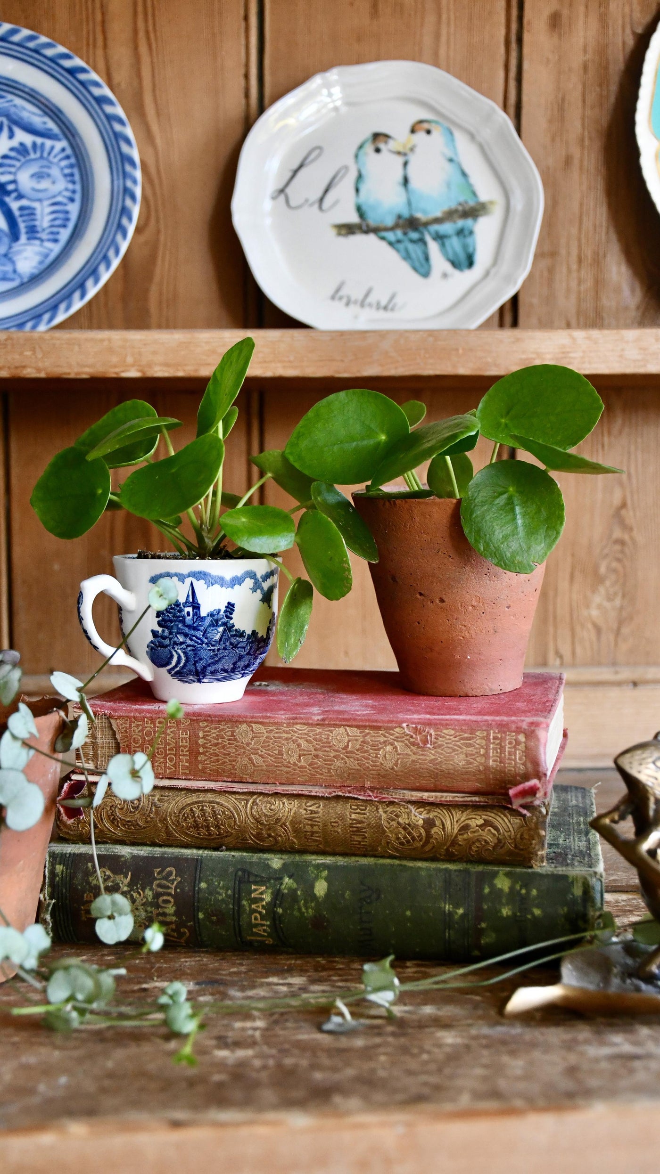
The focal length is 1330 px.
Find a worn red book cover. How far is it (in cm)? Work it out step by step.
Pixel: (344, 735)
Opposite edges: (91, 731), (559, 738)
Size in pixels = sqrt((559 - 91)^2 + (738 - 731)^2) = 468 px
Physical size ≈ 19.5 cm
Distance = focal length * physical size / size in pixels = 1330 * 19.5 / 468 = 55.4 cm
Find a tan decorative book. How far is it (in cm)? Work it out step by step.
Pixel: (311, 824)
Opposite edges: (58, 810), (544, 835)
Size in pixels = sqrt((544 - 58)^2 + (835 - 810)^2) = 487 px
Physical size ≈ 19.9 cm
Distance = focal length * physical size / size in pixels = 1330 * 19.9 / 487 = 54.3 cm
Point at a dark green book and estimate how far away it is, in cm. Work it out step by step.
Pixel: (341, 895)
Opposite edges: (45, 895), (599, 895)
Size in pixels = 599 - 45 = 554 px
Physical size ≈ 22.3 cm
Distance = focal length * physical size / size in pixels = 1330 * 22.3 / 554 = 53.5 cm
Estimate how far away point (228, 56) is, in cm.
81.1
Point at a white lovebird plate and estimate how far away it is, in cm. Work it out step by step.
Pixel: (386, 199)
Opposite edges: (236, 185), (539, 216)
Size in pixels = sqrt((539 - 236)^2 + (216 - 185)^2) = 305 px
Physical size ≈ 18.0 cm
Distance = focal length * physical size / size in pixels = 1330 * 18.0 / 305 = 78.5 cm
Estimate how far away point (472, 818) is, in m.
0.532
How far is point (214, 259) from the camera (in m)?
0.818
